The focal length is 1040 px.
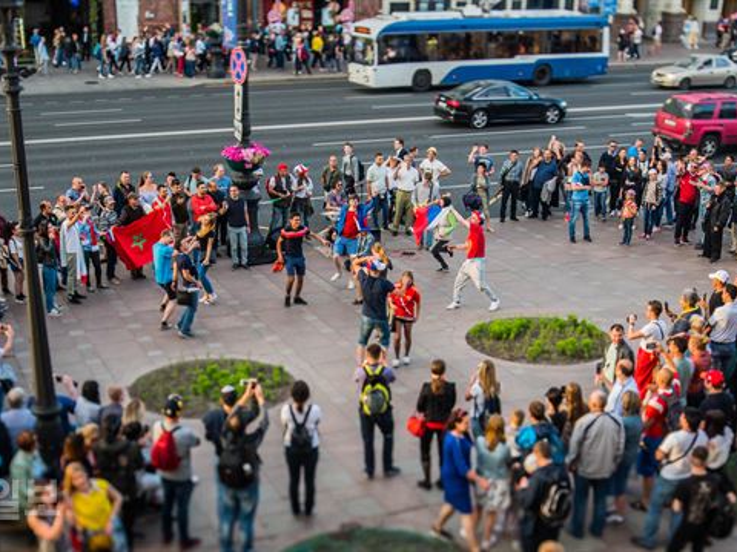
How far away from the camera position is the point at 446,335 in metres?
16.3

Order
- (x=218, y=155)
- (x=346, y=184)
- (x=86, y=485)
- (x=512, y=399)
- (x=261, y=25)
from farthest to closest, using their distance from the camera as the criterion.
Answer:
1. (x=261, y=25)
2. (x=218, y=155)
3. (x=346, y=184)
4. (x=512, y=399)
5. (x=86, y=485)

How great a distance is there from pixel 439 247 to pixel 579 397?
853 cm

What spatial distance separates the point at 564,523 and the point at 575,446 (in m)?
0.76

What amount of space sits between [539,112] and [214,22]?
74.6 ft

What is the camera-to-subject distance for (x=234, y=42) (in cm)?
2346

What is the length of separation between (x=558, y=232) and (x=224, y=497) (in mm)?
14016

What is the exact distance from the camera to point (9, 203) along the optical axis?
2307cm

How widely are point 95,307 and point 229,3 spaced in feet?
35.4

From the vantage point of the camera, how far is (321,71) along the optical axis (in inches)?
1812

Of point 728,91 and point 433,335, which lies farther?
point 728,91

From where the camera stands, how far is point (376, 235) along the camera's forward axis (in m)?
21.2

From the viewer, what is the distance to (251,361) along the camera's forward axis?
15.0 meters

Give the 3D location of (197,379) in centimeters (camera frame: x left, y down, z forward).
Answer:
(231, 140, 1406)

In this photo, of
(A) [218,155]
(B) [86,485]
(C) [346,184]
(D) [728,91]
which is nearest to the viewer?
(B) [86,485]

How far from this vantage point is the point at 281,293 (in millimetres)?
18013

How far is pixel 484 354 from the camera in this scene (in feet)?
50.7

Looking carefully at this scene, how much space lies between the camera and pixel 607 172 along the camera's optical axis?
2265 centimetres

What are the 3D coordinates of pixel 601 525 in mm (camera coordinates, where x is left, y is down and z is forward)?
(-2387, 2560, 10714)

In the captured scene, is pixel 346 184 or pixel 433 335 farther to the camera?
pixel 346 184

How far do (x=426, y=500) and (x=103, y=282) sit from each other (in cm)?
930

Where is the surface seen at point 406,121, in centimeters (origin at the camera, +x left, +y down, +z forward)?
(-121, -496, 3356)
